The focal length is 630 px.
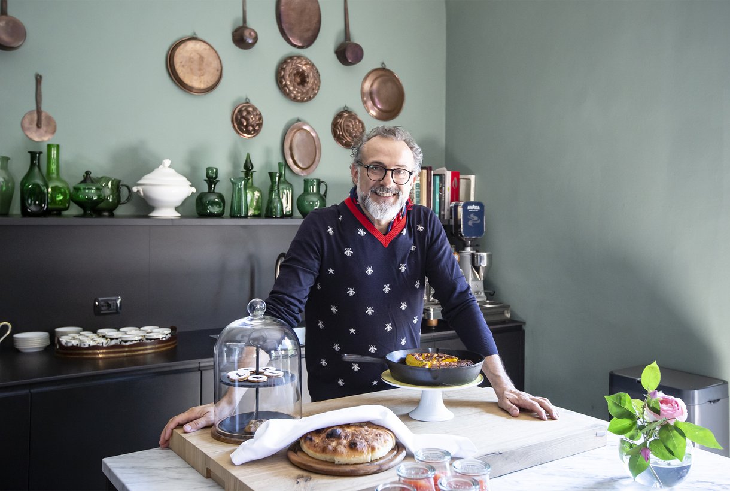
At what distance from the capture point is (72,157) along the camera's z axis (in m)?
2.84

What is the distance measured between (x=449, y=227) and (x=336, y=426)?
2548 mm

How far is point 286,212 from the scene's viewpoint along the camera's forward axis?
3312 mm

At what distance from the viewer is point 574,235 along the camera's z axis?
324 cm

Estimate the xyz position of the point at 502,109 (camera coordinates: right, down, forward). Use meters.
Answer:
(0.79, -0.78, 3.63)

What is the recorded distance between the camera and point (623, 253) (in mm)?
3006

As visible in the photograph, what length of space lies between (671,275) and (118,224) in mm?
2421

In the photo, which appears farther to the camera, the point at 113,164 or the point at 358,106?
the point at 358,106

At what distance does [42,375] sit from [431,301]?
1937 mm

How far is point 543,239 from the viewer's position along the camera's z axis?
11.2 feet

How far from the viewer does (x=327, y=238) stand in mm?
2006

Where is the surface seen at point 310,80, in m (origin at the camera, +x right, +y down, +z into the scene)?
(-0.30, -0.91, 3.49)

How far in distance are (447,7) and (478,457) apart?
337 cm

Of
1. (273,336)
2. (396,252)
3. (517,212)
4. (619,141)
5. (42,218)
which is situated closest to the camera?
(273,336)

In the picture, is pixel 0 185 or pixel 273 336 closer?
pixel 273 336

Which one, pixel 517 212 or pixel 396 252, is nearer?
pixel 396 252

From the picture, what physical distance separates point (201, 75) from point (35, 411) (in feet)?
5.70

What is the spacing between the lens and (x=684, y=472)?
4.06ft

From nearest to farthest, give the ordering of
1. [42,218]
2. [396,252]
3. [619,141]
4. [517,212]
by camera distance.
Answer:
1. [396,252]
2. [42,218]
3. [619,141]
4. [517,212]

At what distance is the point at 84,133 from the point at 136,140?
227 mm

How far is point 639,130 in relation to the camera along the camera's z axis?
291cm

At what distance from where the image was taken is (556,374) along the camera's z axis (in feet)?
11.1

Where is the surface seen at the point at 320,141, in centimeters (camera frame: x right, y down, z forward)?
(-25, -58, 357)
